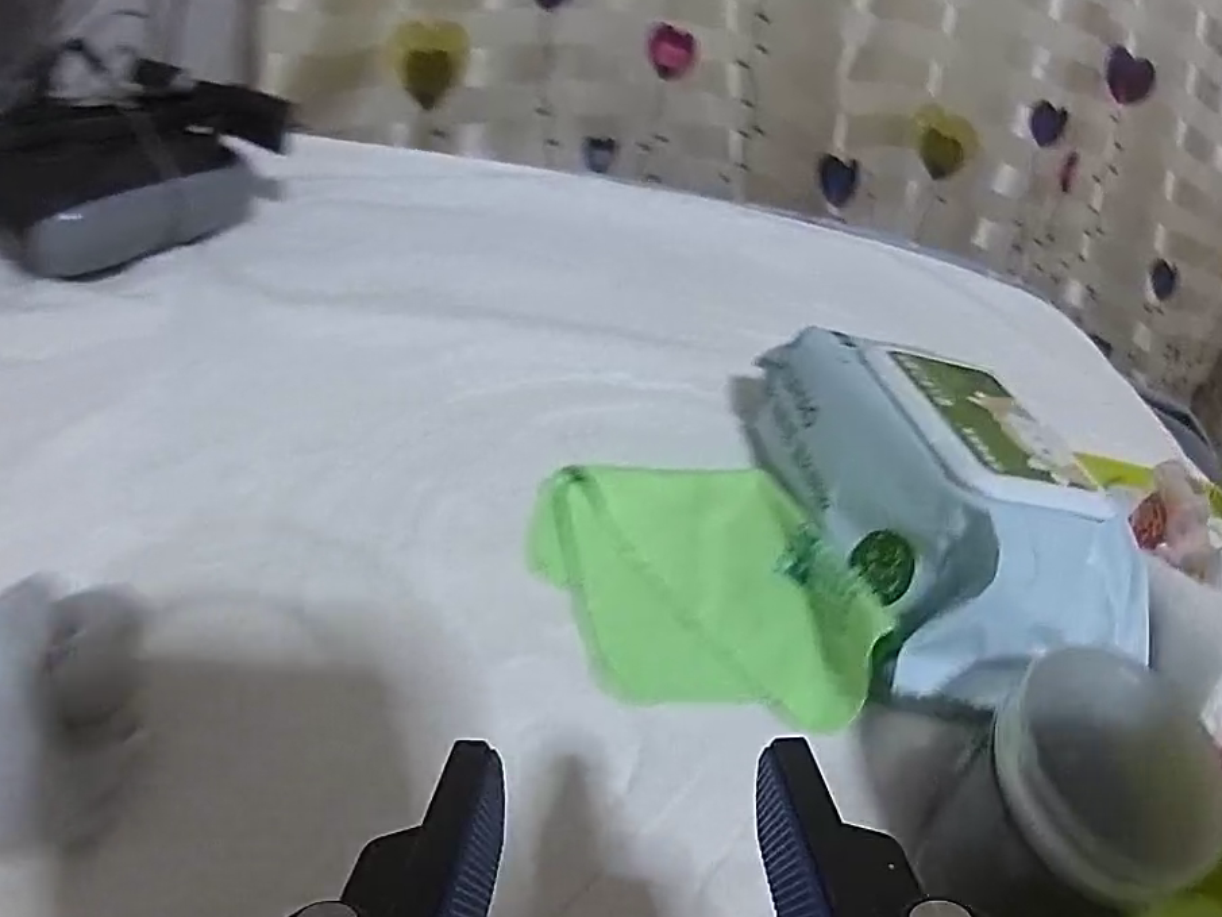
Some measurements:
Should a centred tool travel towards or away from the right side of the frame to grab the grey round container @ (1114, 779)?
Towards
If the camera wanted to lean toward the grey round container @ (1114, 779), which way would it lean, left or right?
Right
